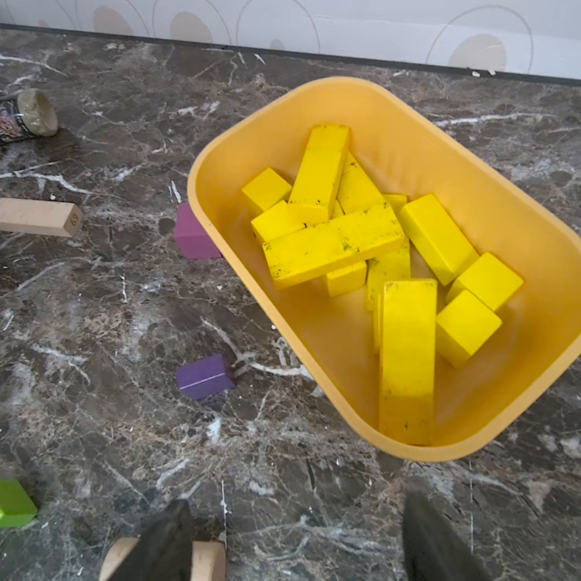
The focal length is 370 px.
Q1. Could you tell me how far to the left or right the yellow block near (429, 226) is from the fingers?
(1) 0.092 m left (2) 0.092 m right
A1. (2) 0.092 m right

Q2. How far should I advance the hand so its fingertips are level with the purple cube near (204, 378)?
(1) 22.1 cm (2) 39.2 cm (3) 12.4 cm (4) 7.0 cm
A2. (3) 12.4 cm

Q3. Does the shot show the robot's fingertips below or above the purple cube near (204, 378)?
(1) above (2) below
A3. (2) below

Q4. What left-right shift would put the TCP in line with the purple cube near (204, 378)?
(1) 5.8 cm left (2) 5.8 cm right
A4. (1) 5.8 cm left

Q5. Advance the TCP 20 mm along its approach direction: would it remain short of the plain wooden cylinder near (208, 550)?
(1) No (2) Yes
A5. (2) Yes

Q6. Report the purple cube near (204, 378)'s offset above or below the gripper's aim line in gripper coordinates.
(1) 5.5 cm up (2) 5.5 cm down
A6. (2) 5.5 cm down

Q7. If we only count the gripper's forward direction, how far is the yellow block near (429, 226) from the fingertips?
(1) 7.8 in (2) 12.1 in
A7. (1) 7.8 in

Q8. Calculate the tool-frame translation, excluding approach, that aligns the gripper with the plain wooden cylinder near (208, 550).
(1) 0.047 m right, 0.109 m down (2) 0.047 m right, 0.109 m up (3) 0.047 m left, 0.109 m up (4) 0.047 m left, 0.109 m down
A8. (4) 0.047 m left, 0.109 m down

